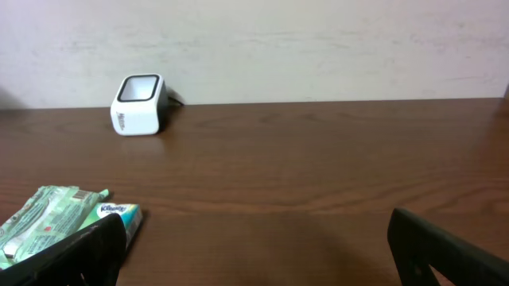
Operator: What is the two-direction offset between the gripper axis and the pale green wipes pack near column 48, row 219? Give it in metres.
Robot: The sideways and vertical offset from the gripper's axis to the pale green wipes pack near column 48, row 219 is 0.223 m to the left and 0.122 m down.
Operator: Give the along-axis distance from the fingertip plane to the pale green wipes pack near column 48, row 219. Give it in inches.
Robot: To be level with the pale green wipes pack near column 48, row 219, the gripper must still advance 5.7 in.
